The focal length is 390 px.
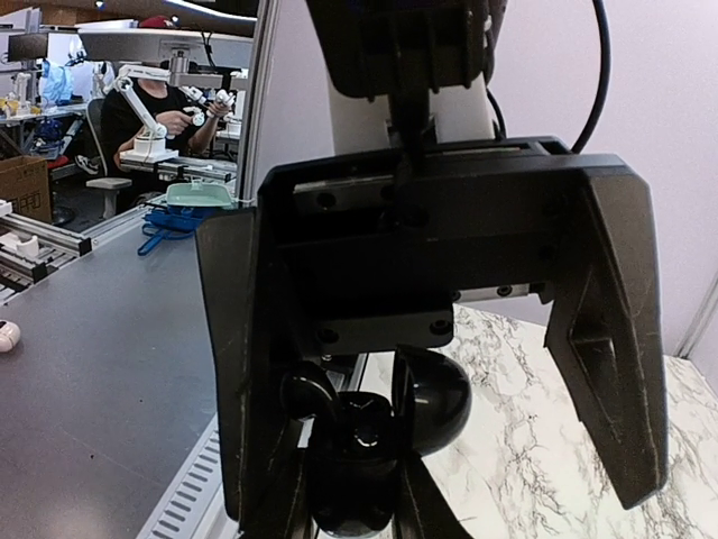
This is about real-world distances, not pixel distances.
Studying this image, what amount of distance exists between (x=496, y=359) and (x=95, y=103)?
163.0 cm

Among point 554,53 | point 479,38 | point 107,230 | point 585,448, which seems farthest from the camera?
point 107,230

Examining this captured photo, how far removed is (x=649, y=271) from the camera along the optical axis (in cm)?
6.9

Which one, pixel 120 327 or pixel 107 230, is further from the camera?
pixel 107 230

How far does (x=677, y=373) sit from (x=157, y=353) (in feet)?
2.885

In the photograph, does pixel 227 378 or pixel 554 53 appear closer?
pixel 227 378

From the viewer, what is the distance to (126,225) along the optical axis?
2.249 feet

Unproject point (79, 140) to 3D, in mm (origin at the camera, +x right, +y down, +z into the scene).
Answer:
(-2289, -1066, 2605)

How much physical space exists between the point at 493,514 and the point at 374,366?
23.0 cm

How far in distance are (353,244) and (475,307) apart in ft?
2.036

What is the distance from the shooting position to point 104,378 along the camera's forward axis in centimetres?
34.8

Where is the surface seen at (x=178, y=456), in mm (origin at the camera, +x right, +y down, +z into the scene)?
(-153, 169, 295)

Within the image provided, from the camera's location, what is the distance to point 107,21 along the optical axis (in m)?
3.359

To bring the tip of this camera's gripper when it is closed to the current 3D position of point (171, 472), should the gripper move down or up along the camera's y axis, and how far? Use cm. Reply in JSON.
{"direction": "down", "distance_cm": 12.6}

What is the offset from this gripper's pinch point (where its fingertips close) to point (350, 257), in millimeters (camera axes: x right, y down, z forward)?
(-1, -55, 30)

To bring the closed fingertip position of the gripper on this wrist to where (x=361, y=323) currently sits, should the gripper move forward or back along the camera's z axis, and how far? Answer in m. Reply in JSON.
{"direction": "forward", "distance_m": 0.038}

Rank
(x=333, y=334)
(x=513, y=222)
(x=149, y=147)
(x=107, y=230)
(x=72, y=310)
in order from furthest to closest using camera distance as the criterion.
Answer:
(x=149, y=147) → (x=107, y=230) → (x=72, y=310) → (x=333, y=334) → (x=513, y=222)

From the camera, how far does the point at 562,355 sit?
0.106 m

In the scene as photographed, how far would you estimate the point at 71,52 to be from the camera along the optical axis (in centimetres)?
250.2

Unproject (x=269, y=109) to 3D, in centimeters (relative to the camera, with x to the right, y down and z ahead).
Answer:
(-14.1, -27.9, 63.8)

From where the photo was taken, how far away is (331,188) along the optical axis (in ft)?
0.382

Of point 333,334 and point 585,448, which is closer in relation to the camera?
point 333,334

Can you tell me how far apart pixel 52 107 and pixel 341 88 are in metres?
3.490

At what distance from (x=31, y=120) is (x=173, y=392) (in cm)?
297.2

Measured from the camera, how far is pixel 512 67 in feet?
1.793

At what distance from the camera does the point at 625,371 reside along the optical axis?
0.065m

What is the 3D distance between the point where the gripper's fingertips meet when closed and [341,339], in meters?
0.051
